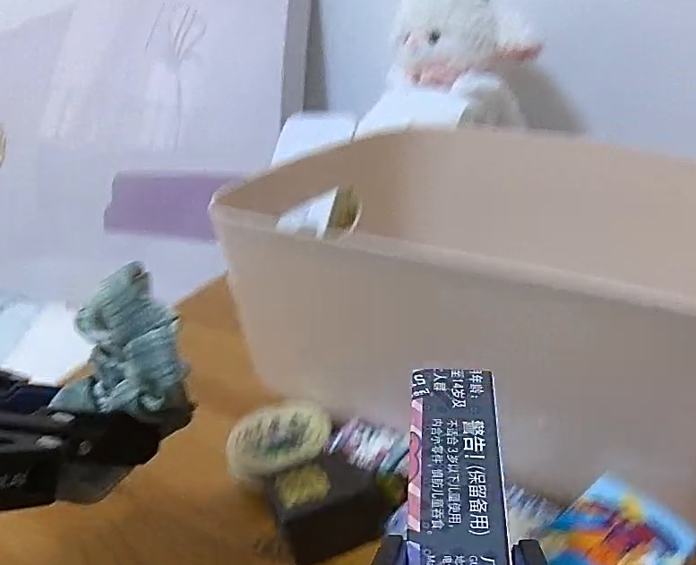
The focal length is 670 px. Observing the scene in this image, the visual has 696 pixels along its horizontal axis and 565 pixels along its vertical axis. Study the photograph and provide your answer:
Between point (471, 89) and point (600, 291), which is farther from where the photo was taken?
point (471, 89)

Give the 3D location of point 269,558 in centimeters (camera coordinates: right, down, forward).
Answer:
(-3.8, 11.9, 27.7)

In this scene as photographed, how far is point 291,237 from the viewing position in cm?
29.4

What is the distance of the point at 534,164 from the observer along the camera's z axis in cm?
42.6

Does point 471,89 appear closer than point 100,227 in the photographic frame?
Yes

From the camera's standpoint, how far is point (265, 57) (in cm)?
79.9

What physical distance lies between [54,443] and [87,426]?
3.8 centimetres

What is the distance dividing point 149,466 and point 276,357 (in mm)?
93

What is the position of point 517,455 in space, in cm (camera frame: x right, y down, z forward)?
(7.0, 7.2, 26.6)

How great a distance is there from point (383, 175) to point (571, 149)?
13.0 cm

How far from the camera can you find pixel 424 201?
47.8cm

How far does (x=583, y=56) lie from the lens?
2.157 ft

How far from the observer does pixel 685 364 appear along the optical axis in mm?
199

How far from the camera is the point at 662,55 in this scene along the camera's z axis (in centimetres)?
60.7

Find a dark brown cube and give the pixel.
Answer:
(324, 500)

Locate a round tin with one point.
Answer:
[279,441]

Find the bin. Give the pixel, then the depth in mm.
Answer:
[539, 303], 224 mm

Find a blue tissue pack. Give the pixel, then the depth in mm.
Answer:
(624, 535), 209 mm

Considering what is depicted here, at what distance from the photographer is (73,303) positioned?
3.853 feet

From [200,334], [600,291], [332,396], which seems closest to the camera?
[600,291]

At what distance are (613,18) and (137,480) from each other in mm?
610
